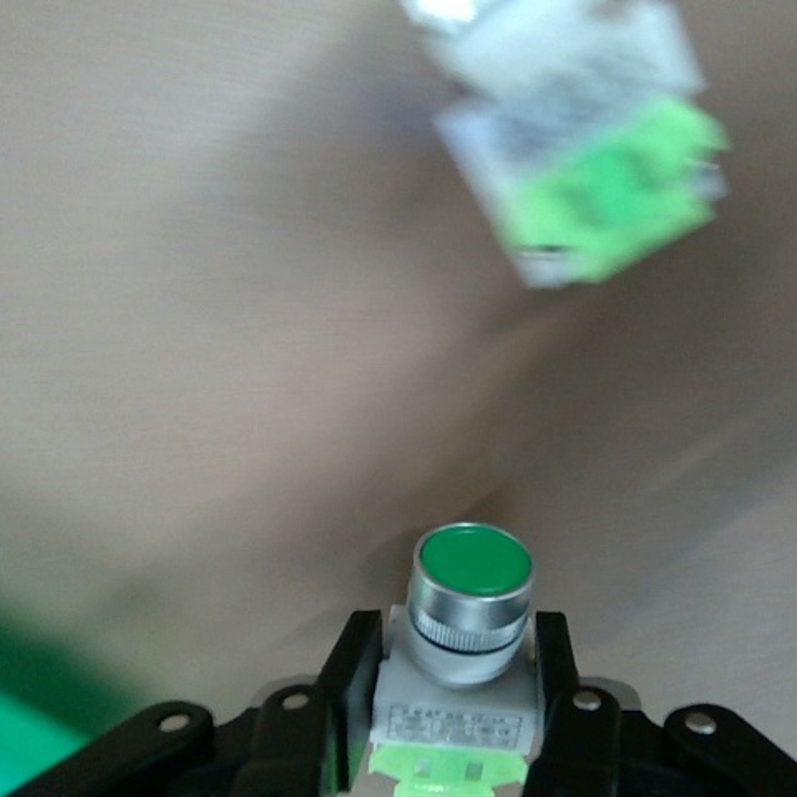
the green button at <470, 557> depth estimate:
13.6 centimeters.
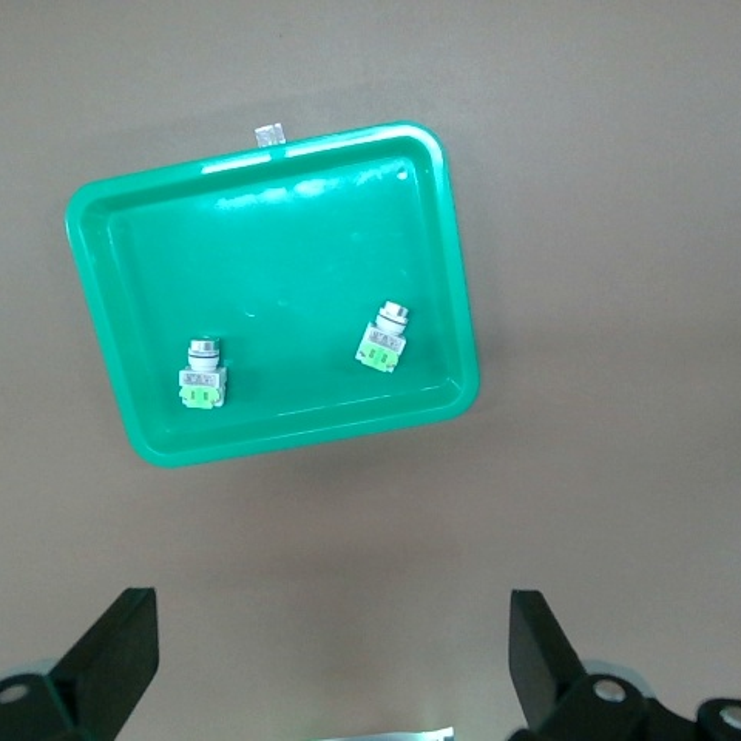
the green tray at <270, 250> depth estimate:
54.6 centimeters.
